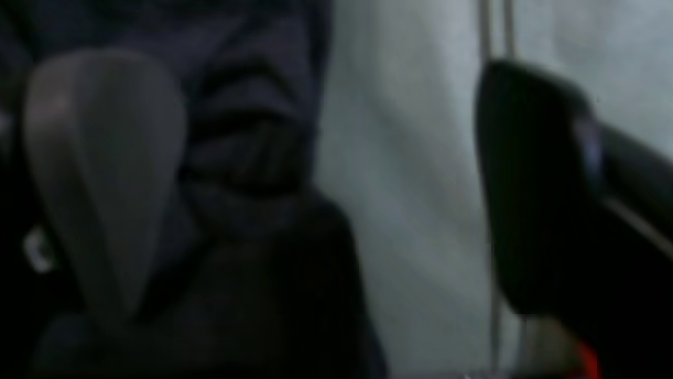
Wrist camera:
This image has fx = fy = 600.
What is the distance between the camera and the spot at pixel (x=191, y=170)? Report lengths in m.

0.157 m.

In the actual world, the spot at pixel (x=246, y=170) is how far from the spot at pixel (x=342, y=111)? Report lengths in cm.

4.5 cm.

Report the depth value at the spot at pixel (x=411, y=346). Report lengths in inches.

7.3 in.

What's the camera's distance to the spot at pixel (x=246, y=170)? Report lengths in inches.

6.0 in.

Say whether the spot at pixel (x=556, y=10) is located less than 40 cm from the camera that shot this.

Yes.

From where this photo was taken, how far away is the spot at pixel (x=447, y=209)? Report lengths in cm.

18.5 cm.

